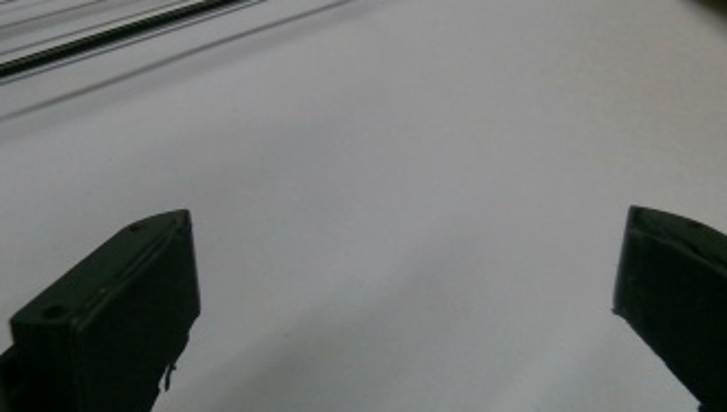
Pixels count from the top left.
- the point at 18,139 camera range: 16.9 centimetres.
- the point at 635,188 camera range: 18.8 centimetres.
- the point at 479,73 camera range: 22.0 centimetres.
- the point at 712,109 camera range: 22.5 centimetres.
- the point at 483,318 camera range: 14.7 centimetres.
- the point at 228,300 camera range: 14.2 centimetres.
